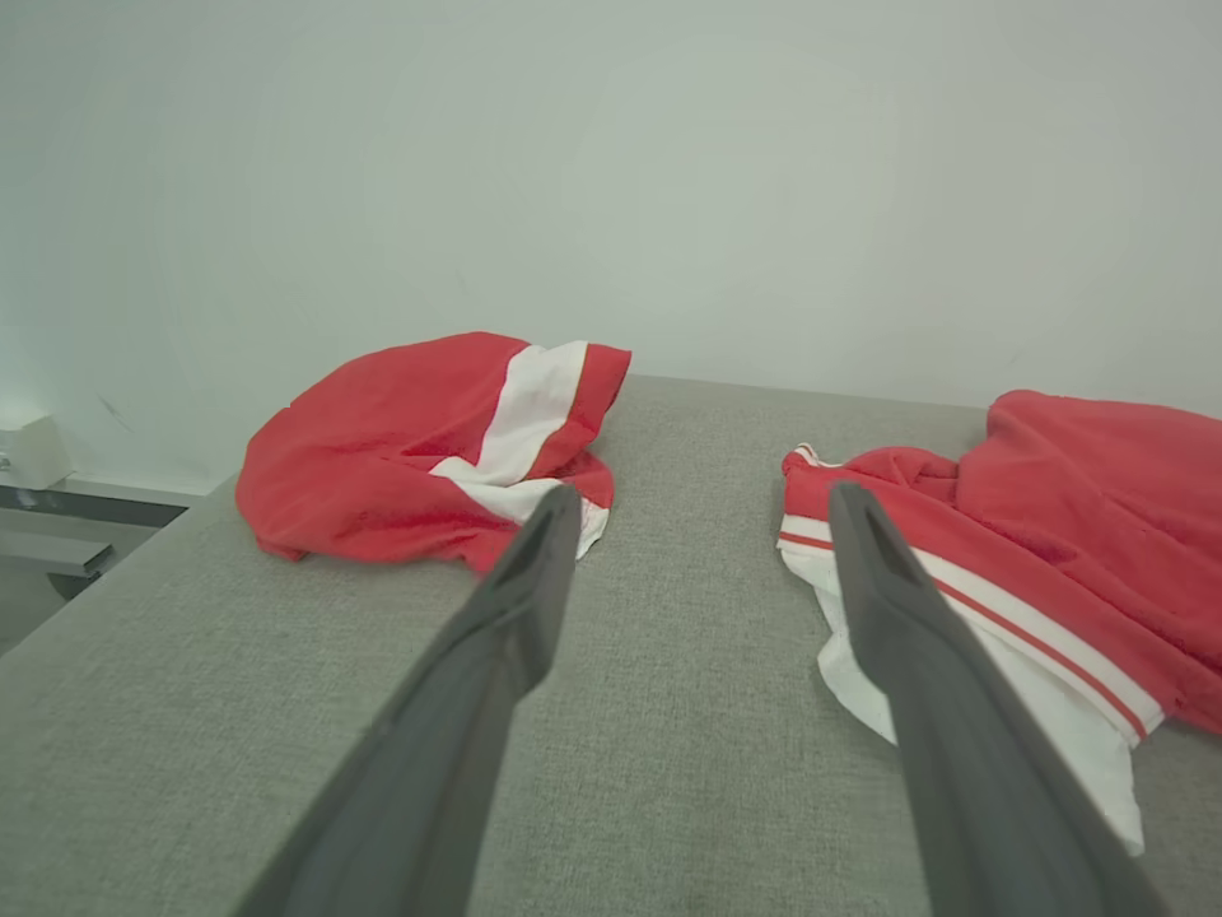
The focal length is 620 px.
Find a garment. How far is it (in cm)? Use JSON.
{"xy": [406, 462], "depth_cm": 28.1}
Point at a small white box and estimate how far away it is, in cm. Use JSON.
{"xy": [38, 462], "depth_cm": 76.7}
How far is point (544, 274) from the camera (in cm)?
62.9
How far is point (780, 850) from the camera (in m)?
0.191
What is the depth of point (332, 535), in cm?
26.8
